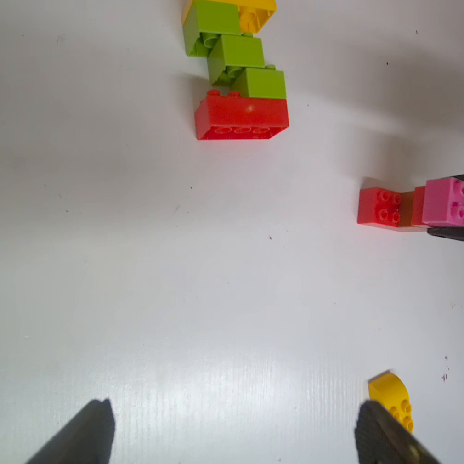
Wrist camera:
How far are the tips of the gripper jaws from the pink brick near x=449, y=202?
0.244 metres.
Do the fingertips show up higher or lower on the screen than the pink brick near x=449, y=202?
Lower.
